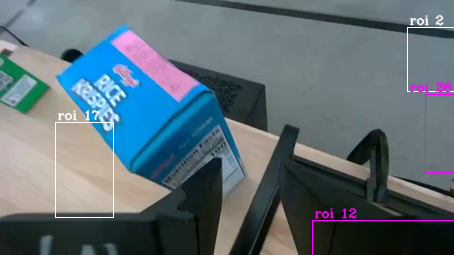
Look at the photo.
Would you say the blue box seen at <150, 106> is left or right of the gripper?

Hmm, left.

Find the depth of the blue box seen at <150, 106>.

Looks like 0.092m.

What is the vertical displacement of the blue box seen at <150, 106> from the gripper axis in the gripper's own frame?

Nudge it 0.032m up.

